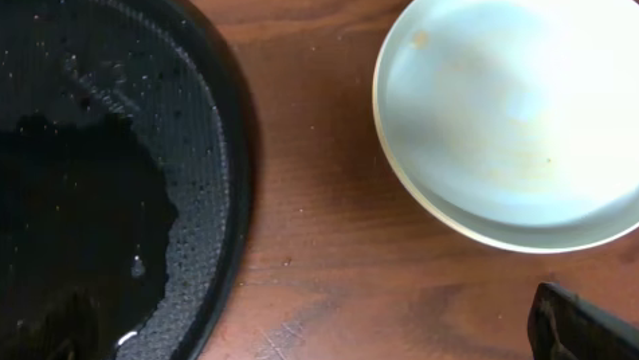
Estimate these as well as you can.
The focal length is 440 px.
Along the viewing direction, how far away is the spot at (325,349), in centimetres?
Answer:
26.0 cm
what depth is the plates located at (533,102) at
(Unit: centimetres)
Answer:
28.8 cm
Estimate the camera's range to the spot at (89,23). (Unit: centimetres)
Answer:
30.8 cm
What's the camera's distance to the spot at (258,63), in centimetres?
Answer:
30.4 cm
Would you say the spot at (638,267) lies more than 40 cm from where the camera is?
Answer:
Nope
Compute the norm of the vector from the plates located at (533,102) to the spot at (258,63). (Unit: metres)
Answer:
0.188 m
